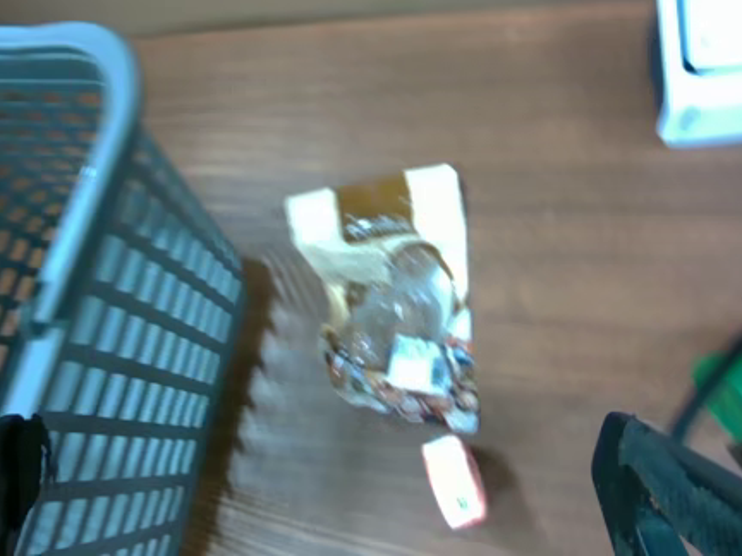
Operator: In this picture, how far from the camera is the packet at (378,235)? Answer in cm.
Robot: about 48.7 centimetres
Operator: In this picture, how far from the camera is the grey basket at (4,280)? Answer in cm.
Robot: about 54.1 centimetres
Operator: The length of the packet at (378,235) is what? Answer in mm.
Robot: about 207 millimetres
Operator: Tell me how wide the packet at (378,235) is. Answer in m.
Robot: about 0.123 metres
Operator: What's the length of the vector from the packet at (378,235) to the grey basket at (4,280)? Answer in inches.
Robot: about 14.4 inches
